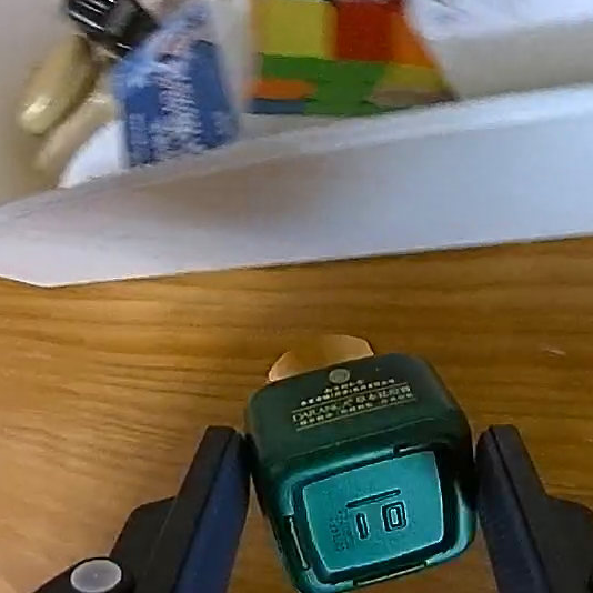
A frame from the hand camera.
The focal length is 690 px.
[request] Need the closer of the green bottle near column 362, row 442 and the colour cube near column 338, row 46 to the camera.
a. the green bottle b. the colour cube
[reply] a
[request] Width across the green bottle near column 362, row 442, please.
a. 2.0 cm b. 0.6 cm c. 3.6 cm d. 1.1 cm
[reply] c
